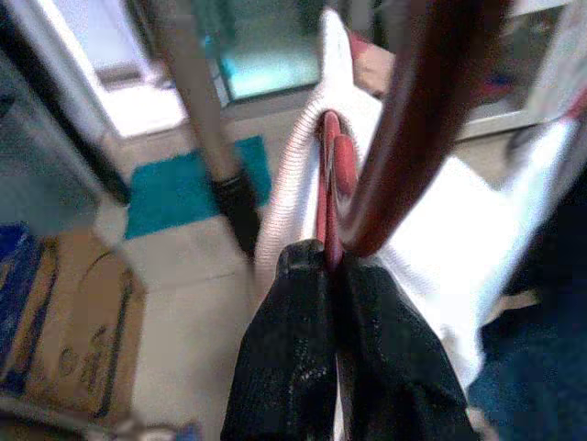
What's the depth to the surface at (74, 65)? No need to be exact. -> Approx. 1.18 m
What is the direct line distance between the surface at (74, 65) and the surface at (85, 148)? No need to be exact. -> Approx. 0.32 m
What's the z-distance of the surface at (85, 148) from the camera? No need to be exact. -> Approx. 1.07 m
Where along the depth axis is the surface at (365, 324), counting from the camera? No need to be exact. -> Approx. 0.06 m
